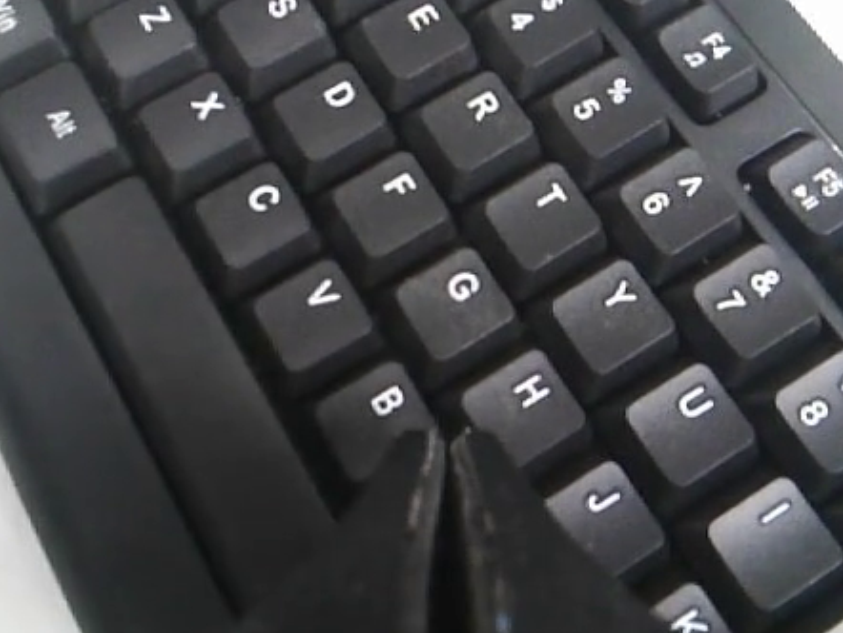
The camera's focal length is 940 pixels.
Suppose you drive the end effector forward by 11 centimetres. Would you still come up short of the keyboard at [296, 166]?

no

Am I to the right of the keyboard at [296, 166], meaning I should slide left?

yes

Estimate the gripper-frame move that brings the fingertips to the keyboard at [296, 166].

left 2.3 centimetres, up 3.9 centimetres and forward 4.5 centimetres

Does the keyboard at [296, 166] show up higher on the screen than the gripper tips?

yes

